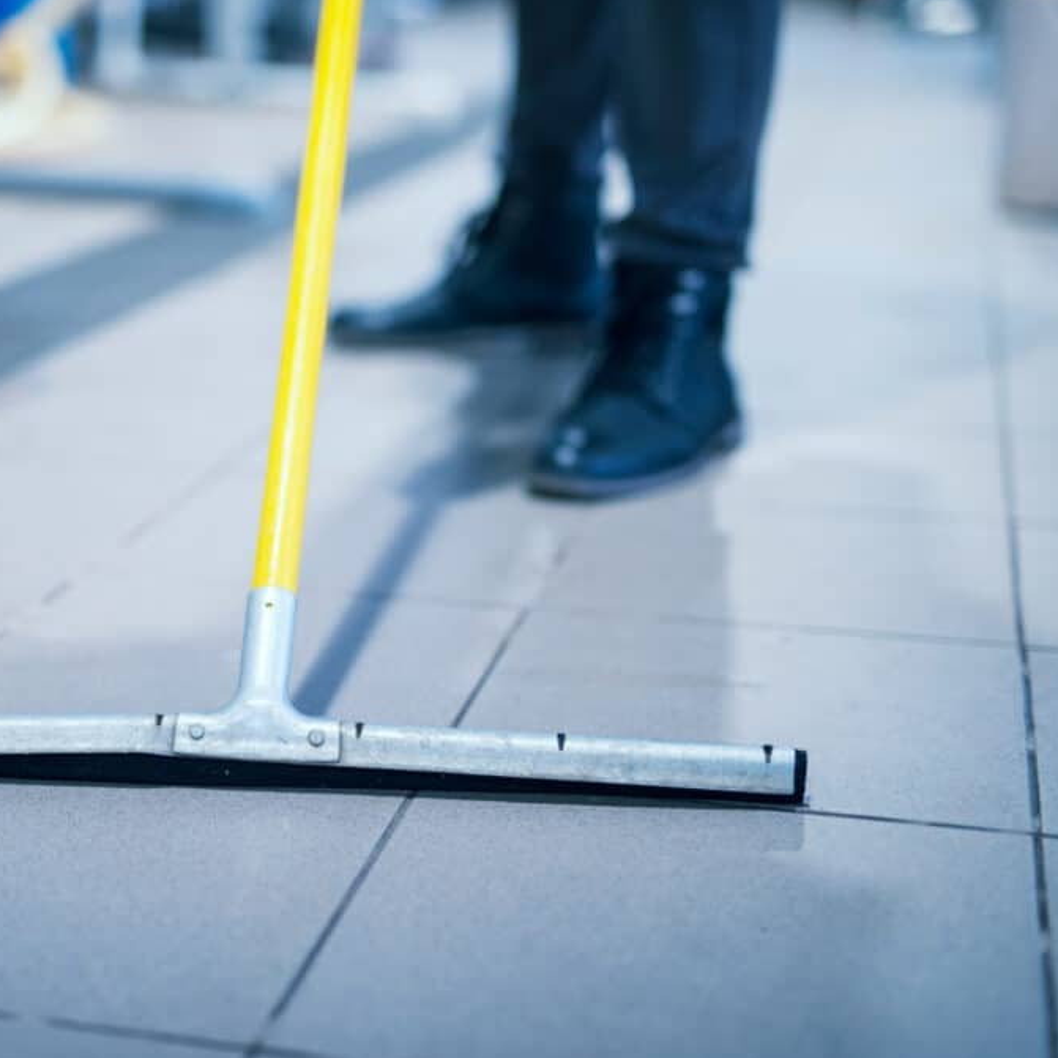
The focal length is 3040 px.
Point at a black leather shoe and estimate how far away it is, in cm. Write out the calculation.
Position in the image: (499, 276)
Edge pixels: (341, 341), (596, 235)
Size in the image = √((596 - 341)² + (341 - 235)²) = 276 px
Physical size ≈ 24.0 cm
Distance = focal length · physical size / size in the image = 3040 · 24.0 / 276 = 264.3 cm
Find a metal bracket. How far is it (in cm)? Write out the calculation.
Position in the image: (264, 699)
Edge pixels: (254, 759), (278, 588)
Size in the image = √((278 - 254)² + (759 - 588)²) = 173 px
Physical size ≈ 9.1 cm
Distance = focal length · physical size / size in the image = 3040 · 9.1 / 173 = 159.9 cm
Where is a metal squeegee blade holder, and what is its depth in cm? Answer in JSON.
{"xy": [279, 743], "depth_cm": 160.0}
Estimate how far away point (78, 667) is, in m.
1.797
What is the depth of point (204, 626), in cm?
186.7
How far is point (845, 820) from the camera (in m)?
1.593
